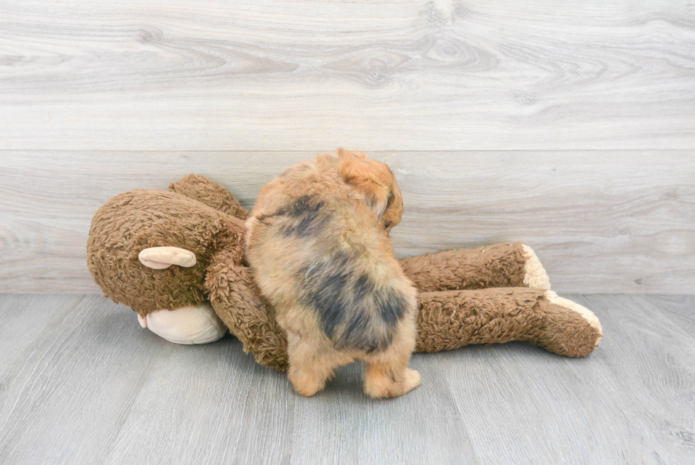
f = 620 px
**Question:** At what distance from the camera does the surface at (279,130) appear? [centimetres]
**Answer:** 76

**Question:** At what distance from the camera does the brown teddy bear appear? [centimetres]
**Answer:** 64

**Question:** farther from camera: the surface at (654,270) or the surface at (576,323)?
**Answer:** surface at (654,270)

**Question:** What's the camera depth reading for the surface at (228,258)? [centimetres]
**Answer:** 66

